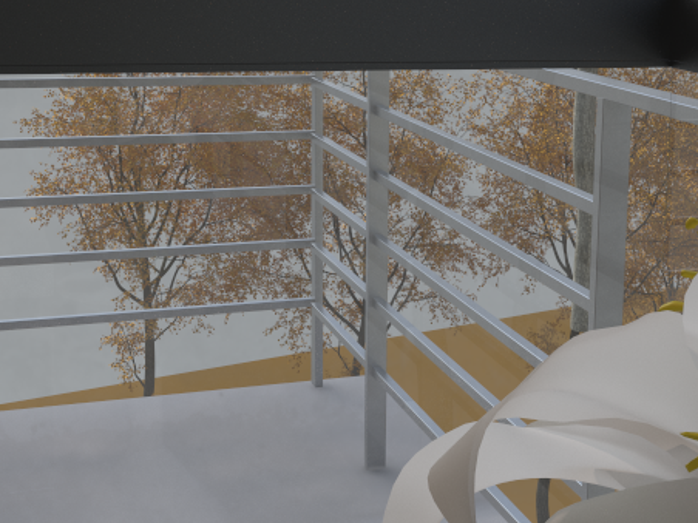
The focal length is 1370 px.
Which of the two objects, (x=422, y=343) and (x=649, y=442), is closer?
(x=649, y=442)

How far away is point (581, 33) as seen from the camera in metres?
1.47

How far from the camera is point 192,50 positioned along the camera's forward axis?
4.48 ft

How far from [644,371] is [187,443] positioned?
6.73 meters

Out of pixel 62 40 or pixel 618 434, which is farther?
pixel 62 40

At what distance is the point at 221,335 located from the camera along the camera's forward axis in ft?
12.5

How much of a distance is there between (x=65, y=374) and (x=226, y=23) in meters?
2.47

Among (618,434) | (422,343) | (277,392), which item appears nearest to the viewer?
(618,434)

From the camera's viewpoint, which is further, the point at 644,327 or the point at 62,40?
the point at 62,40

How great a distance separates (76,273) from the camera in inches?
148

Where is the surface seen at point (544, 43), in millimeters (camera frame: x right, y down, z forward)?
(211, -236, 1462)

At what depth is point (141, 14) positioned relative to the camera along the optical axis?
1.35 meters

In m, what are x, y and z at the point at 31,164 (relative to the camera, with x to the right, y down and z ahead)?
(-0.84, -0.26, 3.78)

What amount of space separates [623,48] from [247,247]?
233 inches

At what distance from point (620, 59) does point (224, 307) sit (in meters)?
5.89

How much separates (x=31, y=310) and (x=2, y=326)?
138 inches

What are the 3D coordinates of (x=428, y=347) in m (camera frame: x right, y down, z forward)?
(0.41, 0.44, 7.06)

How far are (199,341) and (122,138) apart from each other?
11.9ft

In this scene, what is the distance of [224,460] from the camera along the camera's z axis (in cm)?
691

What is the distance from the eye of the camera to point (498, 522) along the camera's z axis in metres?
7.14

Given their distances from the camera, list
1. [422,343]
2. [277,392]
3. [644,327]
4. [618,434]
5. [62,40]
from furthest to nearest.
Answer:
[277,392], [422,343], [62,40], [618,434], [644,327]

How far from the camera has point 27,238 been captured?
363cm

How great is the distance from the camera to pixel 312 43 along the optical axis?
1396mm
